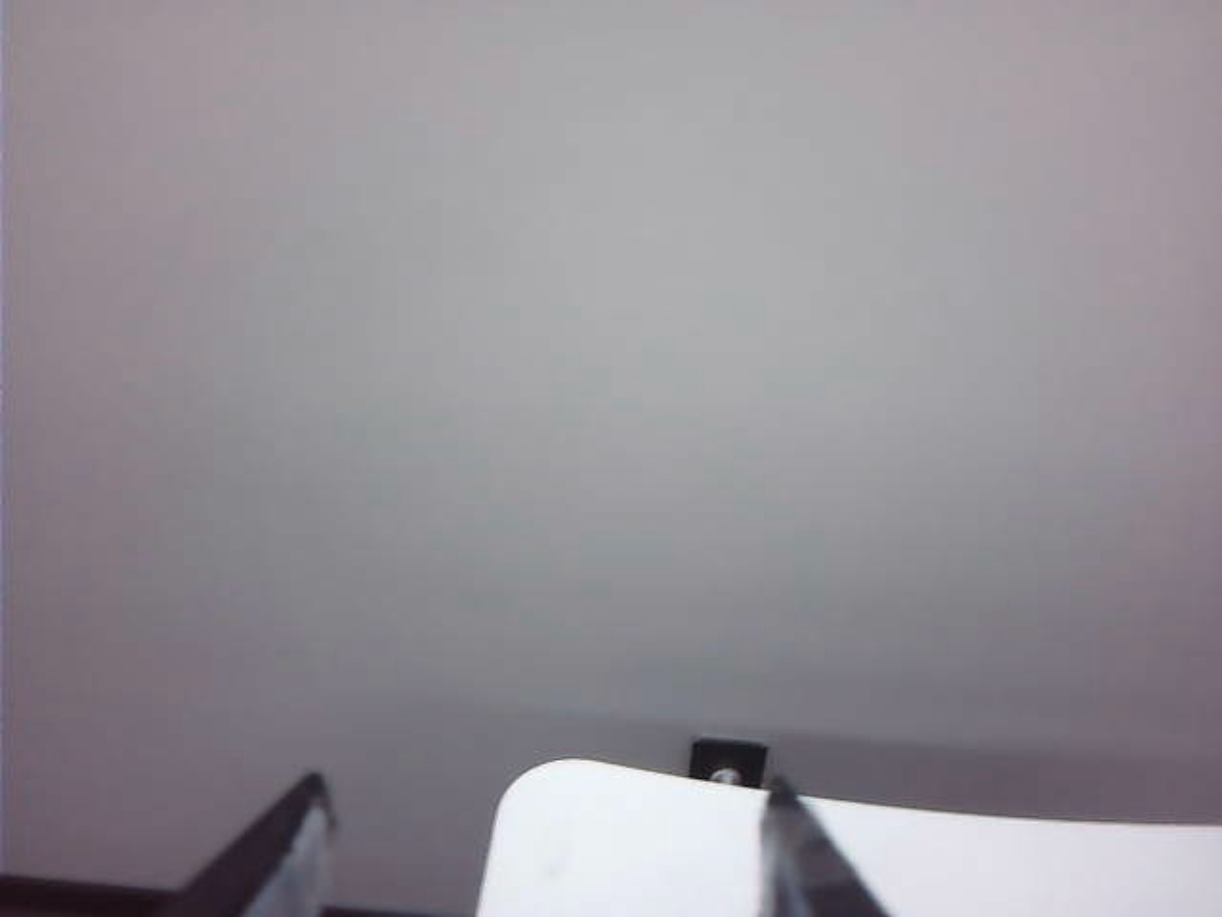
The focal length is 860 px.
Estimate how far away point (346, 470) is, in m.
0.870
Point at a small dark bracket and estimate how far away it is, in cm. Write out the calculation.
Pixel: (730, 761)
Opposite edges: (690, 755), (764, 766)
Apparent size = sqrt((764 - 690)**2 + (766 - 755)**2) = 75 px
Actual size ~ 8.8 cm
Depth = focal length * actual size / apparent size = 860 * 8.8 / 75 = 100.9 cm
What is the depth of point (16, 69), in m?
0.709
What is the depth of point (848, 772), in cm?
102.4
